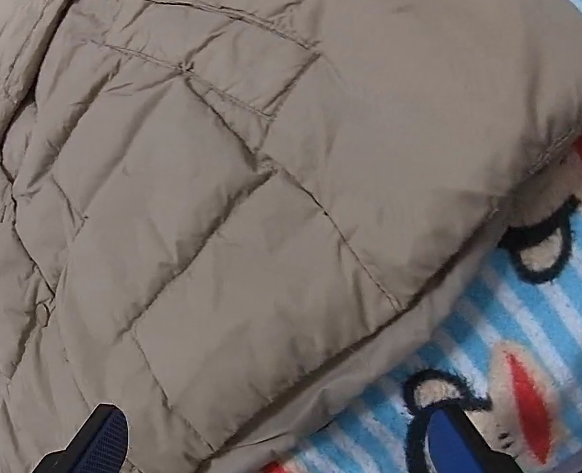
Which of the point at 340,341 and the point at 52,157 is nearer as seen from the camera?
the point at 340,341

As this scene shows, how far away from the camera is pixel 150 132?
194mm

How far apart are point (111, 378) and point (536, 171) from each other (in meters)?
0.197

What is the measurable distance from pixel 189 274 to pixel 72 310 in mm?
87

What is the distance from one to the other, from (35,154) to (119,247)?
0.378ft

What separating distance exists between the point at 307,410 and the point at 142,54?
0.197 meters

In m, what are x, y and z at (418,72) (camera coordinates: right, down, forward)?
(0.043, -0.057, 0.134)

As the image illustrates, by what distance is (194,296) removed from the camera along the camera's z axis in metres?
0.168

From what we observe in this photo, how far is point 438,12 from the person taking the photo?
0.130 metres

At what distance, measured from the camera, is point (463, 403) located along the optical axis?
0.148m

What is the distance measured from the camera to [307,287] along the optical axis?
0.480 feet

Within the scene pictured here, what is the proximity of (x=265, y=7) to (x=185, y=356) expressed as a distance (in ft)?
0.521

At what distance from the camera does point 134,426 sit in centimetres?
17.1

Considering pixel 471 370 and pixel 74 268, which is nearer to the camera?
pixel 471 370

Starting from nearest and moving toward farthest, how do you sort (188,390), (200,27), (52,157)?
(188,390) < (200,27) < (52,157)

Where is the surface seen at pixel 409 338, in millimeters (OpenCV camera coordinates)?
(41, 34, 137)

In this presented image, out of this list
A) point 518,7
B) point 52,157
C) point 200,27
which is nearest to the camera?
point 518,7

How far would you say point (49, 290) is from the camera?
0.765ft

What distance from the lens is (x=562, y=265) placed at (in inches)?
5.17

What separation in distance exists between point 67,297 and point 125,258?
5.6cm

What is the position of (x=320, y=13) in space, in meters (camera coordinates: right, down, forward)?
(0.013, -0.096, 0.163)

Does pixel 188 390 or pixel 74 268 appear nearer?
pixel 188 390

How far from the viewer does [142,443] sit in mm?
169
